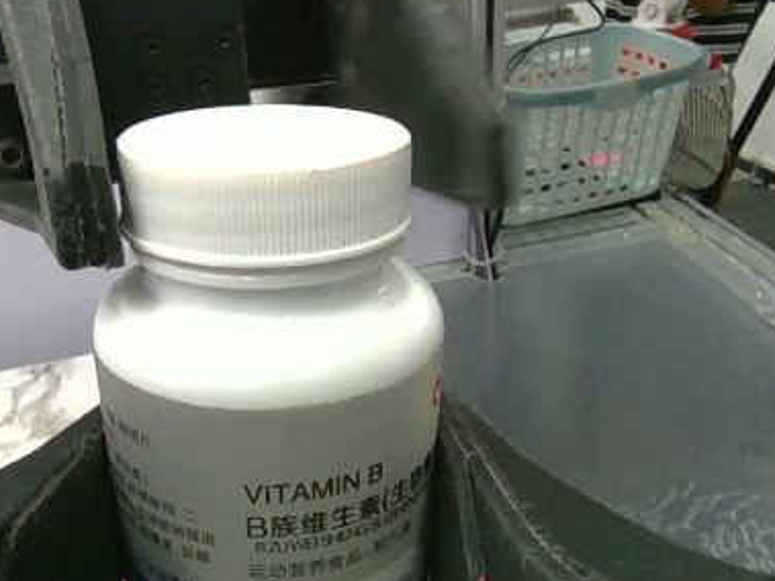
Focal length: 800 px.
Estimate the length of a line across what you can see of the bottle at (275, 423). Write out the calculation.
Actual size ≈ 4.5 cm
Edges: (105, 423), (436, 423)
Apparent size = 436 - 105 = 331 px
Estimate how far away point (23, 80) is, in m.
0.105
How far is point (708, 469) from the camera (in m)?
0.590
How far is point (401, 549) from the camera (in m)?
0.112
